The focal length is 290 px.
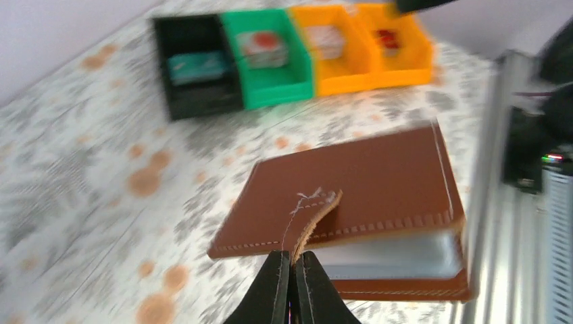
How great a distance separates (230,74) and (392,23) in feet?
1.218

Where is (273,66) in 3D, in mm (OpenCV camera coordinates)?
(-28, -181, 560)

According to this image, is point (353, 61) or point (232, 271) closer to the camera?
point (232, 271)

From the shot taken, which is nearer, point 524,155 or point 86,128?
point 86,128

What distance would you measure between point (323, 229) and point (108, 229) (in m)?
0.362

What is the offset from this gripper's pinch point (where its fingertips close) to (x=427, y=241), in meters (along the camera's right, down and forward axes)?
(0.056, -0.001, 0.025)

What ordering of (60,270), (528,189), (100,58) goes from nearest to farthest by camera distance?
(60,270) < (528,189) < (100,58)

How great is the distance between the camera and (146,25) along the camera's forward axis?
1.896ft

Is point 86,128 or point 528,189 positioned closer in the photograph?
point 86,128

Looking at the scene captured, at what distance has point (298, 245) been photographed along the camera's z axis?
0.307 ft

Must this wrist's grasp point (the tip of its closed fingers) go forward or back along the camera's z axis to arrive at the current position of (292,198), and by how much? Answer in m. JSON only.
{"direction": "forward", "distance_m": 0.041}

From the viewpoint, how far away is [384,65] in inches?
23.73

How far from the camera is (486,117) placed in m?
0.578

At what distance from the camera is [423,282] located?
12.7cm

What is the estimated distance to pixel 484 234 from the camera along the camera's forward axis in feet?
1.452

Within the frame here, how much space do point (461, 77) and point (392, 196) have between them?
0.651 m

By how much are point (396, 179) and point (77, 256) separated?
39.4cm

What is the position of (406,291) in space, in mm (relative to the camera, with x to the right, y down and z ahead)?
(54, 59, 131)

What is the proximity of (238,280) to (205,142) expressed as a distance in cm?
21.2

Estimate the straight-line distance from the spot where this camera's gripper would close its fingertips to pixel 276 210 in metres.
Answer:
0.039

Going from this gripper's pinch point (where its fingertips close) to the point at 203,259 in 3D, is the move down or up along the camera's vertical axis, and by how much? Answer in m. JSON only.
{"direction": "down", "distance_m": 0.090}

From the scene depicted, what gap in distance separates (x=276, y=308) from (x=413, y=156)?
0.306ft

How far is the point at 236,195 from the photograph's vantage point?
42.1 centimetres

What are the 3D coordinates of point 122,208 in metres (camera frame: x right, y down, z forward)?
(-0.221, 0.064, 0.388)

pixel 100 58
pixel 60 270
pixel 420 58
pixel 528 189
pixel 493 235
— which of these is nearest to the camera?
pixel 60 270

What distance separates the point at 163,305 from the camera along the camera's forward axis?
13.29 inches

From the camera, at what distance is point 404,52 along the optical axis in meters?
0.607
